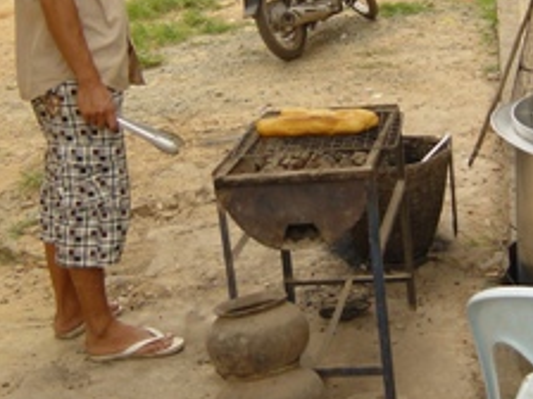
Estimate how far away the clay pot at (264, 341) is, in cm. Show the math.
Opposite edges: (206, 336), (309, 336)
Real span ≈ 31.5 cm
Span in the image = 309 - 206 = 103 px
Focal length ≈ 1160 px
Depth = focal length × real span / span in the image = 1160 × 31.5 / 103 = 354.8 cm
